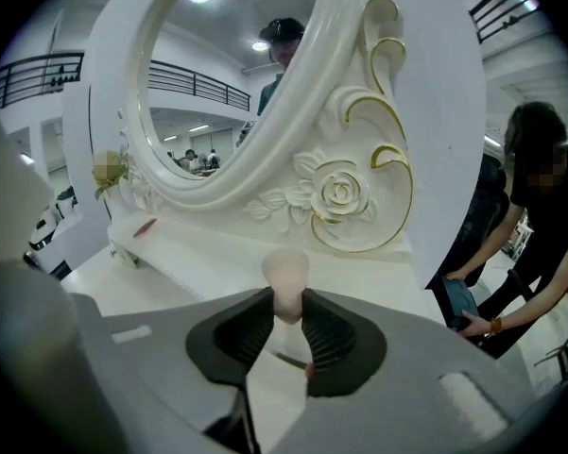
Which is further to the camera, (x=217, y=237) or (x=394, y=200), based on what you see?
(x=217, y=237)

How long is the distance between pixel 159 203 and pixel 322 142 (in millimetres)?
380

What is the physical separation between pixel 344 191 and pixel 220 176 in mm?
160

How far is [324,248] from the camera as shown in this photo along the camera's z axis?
0.186 m

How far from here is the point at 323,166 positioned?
0.135m

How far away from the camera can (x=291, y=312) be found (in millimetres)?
101

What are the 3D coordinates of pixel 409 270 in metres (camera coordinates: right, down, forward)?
(0.174, 0.063, 0.157)

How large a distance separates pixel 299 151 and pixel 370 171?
77mm

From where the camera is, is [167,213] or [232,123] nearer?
[167,213]

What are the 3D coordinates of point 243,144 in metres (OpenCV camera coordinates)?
(-0.049, -0.098, 0.154)

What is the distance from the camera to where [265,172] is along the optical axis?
15.8cm

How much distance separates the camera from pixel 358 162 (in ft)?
0.409

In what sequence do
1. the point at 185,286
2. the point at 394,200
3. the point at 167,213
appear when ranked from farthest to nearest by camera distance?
the point at 167,213, the point at 185,286, the point at 394,200

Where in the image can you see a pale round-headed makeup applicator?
[286, 269]

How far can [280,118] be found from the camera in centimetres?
12.5

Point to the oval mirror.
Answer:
[223,88]

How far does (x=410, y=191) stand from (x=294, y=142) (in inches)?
5.17

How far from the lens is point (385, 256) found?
6.32 inches

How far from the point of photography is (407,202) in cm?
12.1
